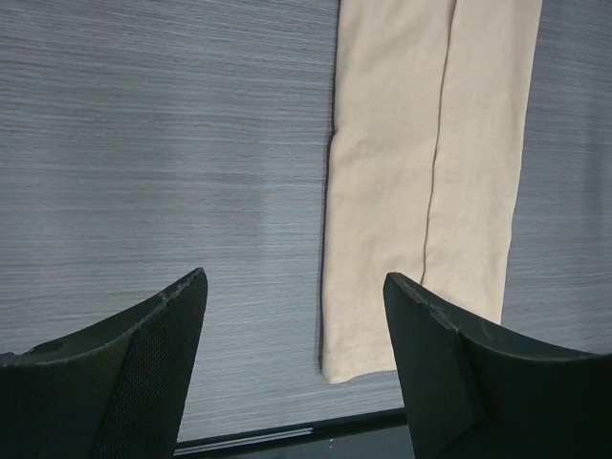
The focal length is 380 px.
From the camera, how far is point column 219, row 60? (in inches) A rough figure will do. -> around 12 in
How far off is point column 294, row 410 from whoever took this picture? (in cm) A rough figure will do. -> around 35 cm
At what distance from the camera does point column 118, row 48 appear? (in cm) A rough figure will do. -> around 27 cm
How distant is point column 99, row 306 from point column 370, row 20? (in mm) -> around 325 mm
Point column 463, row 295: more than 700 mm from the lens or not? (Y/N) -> N
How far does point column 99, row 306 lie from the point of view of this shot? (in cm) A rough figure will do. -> around 29 cm
